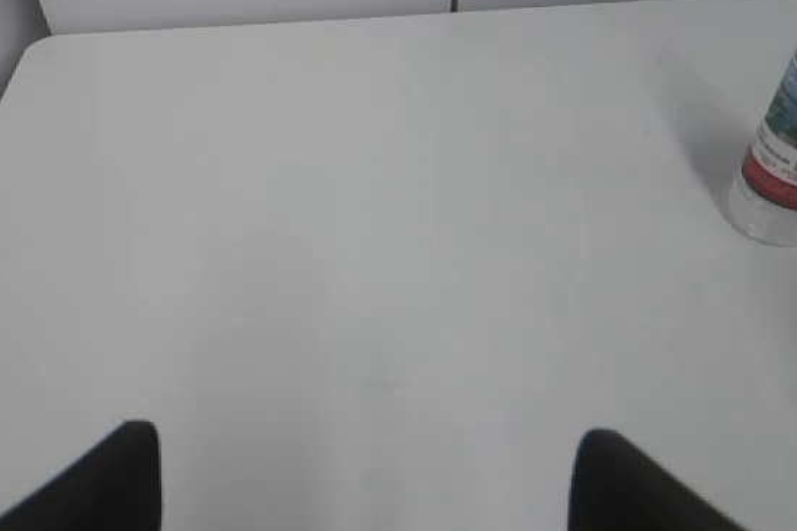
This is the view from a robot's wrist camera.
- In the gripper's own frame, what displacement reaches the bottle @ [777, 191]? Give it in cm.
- Shift 24.2 cm to the right, 3.4 cm down and 31.6 cm forward.
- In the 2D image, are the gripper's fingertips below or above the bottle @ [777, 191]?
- The gripper's fingertips appear below the bottle @ [777, 191] in the 2D image.
